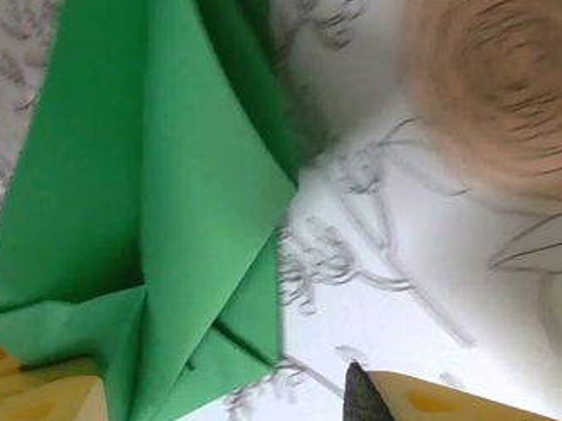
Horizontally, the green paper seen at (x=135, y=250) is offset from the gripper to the left.
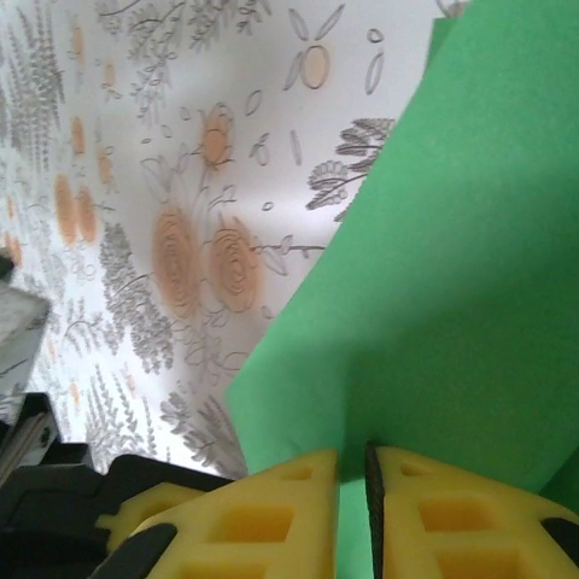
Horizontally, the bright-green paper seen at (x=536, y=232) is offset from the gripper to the right.
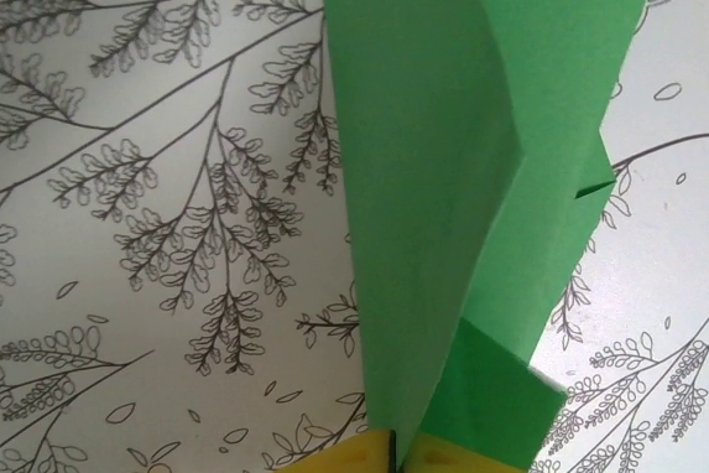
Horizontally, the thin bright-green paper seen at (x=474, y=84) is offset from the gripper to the right.
